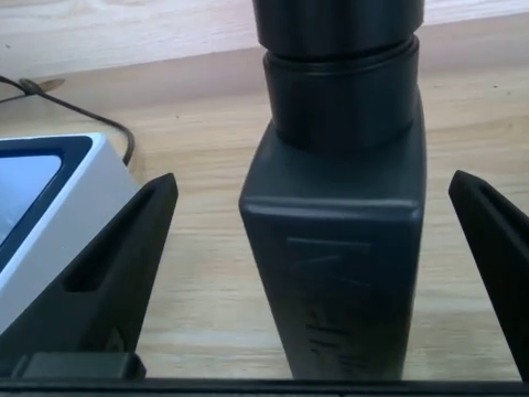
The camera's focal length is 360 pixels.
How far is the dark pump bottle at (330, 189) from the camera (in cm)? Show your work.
Actual span ≈ 3.2 cm
Edge pixels: (243, 189), (424, 189)
Span in the image = 424 − 243 = 181 px
Depth = focal length × actual span ÷ span in the image = 360 × 3.2 ÷ 181 = 6.4 cm
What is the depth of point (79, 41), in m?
0.454
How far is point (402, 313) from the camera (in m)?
0.076
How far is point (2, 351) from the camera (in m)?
0.063
